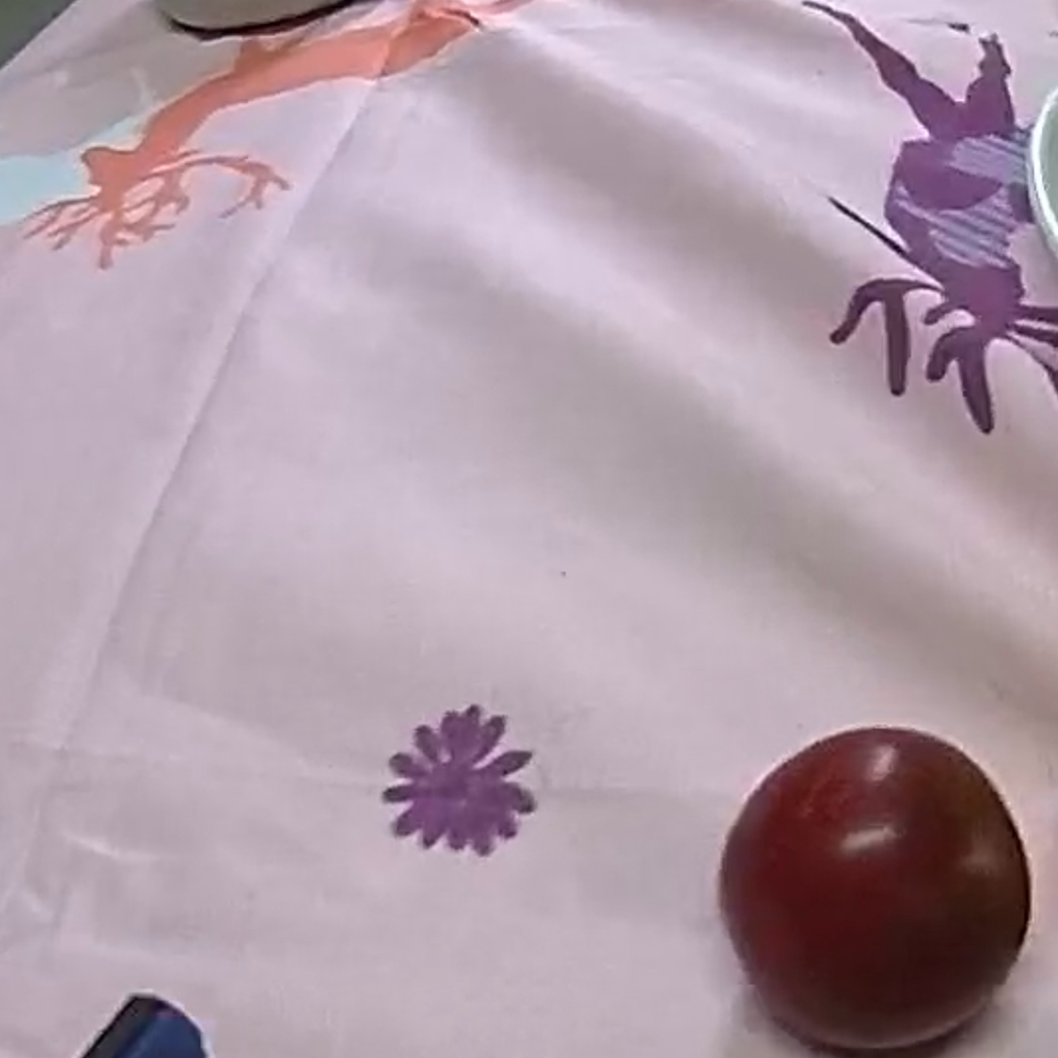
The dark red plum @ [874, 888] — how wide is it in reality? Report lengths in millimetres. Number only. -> 38
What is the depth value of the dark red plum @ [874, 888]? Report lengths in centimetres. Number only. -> 14.1
